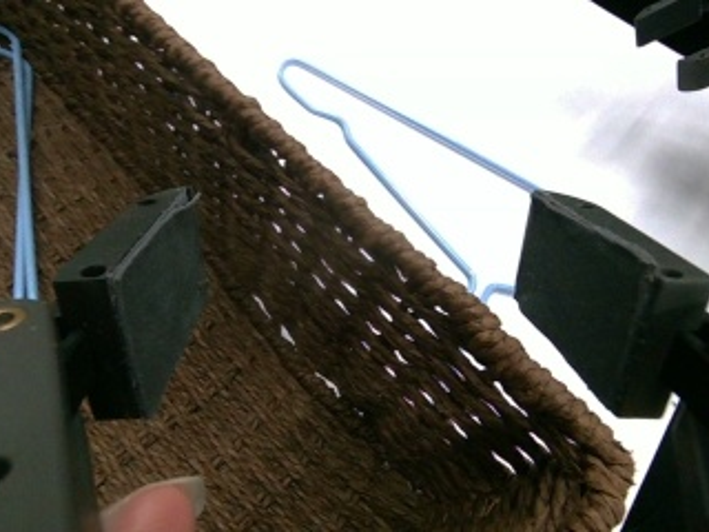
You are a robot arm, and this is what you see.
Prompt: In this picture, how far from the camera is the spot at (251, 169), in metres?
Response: 0.167 m

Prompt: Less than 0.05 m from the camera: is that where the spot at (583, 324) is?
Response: no

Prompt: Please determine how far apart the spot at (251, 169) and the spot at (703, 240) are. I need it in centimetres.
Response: 35.5 cm

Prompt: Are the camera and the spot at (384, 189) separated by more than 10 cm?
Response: yes

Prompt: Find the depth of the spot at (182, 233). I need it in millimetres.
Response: 97 mm

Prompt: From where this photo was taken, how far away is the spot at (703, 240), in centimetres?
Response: 36.5 cm

